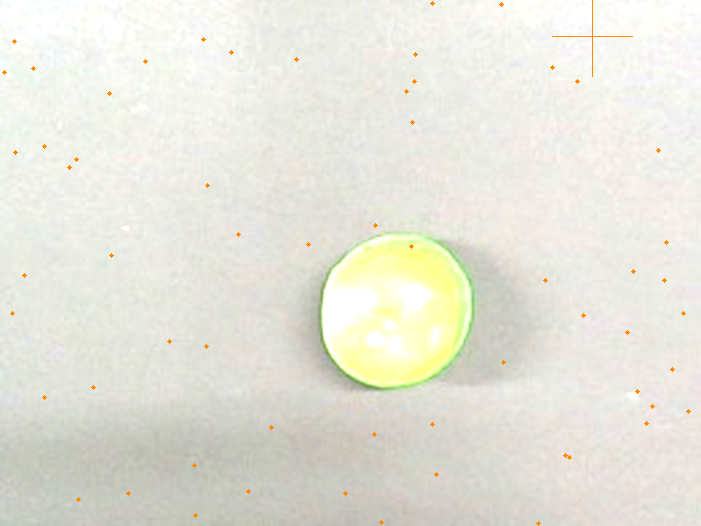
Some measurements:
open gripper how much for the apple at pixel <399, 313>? Around 0.075 meters.
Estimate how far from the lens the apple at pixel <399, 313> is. Around 0.501 meters.
